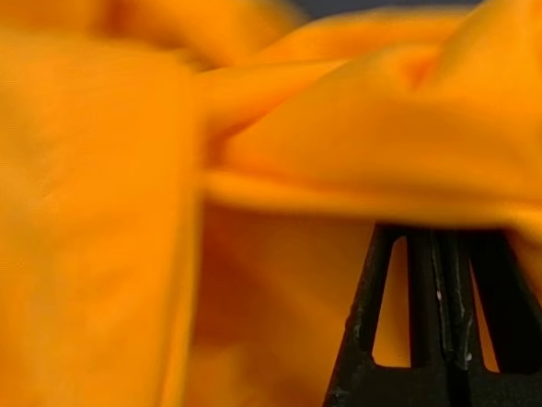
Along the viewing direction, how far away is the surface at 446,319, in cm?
8.8 centimeters

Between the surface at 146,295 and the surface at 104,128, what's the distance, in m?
0.033 meters

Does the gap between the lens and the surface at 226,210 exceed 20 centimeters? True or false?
false

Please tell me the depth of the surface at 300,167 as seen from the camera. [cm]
10.8 centimeters

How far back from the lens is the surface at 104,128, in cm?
12.1 centimeters

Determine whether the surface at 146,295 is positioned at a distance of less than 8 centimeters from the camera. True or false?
false

